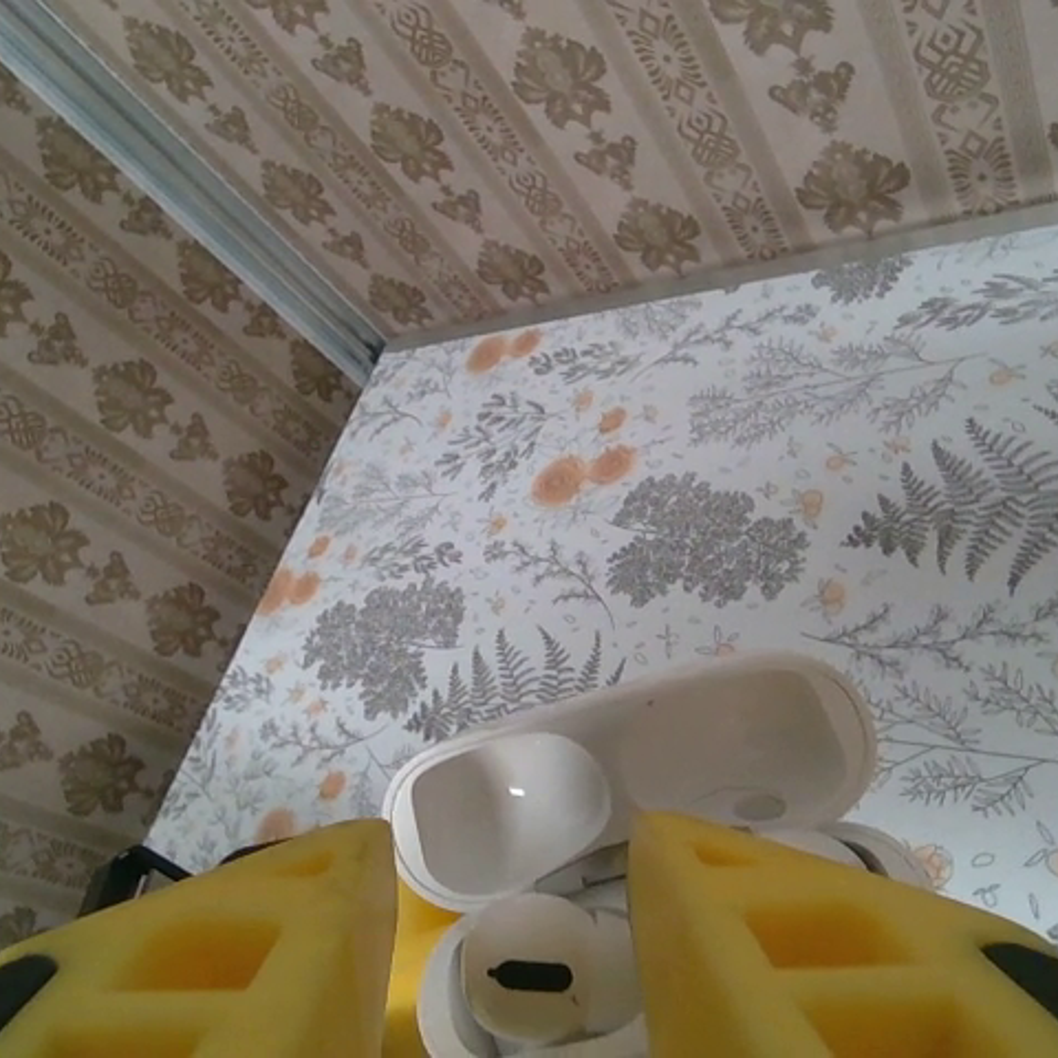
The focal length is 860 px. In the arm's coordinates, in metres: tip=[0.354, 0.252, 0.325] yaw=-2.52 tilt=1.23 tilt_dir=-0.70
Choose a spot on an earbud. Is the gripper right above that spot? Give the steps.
Earbud: at (552, 973)
Spot straight below the gripper: (577, 888)
Offset right in the picture ≈ -0.006 m
Offset up in the picture ≈ -0.008 m
Picture right, in the arm's axes = (cos(yaw), sin(yaw)) = (cos(-2.52), sin(-2.52)) = (-0.813, -0.582)
Picture up, in the arm's axes = (-sin(yaw), cos(yaw)) = (0.582, -0.813)
Move = offset right · picture right + offset up · picture up = -0.006 · (-0.813, -0.582) + (-0.008) · (0.582, -0.813) = (0.000, 0.010) m
New position = tip + move = (0.354, 0.252) + (0.000, 0.010) = (0.354, 0.262) m
Distance to move = √(0.000² + 0.010²) = 0.010 m
Lined up (within 0.02 m)? 0.010 < 0.02, so yes
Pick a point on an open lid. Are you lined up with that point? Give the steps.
Open lid: at (673, 761)
Spot straight below the gripper: (577, 888)
Offset right in the picture ≈ 0.015 m
Offset up in the picture ≈ 0.011 m
Picture right, in the arm's axes = (cos(yaw), sin(yaw)) = (cos(-2.52), sin(-2.52)) = (-0.813, -0.582)
Picture up, in the arm's axes = (-sin(yaw), cos(yaw)) = (0.582, -0.813)
Move = offset right · picture right + offset up · picture up = 0.015 · (-0.813, -0.582) + 0.011 · (0.582, -0.813) = (-0.006, -0.018) m
New position = tip + move = (0.354, 0.252) + (-0.006, -0.018) = (0.348, 0.234) m
Distance to move = √((-0.006)² + (-0.018)²) = 0.019 m
Lined up (within 0.02 m)? 0.019 < 0.02, so yes
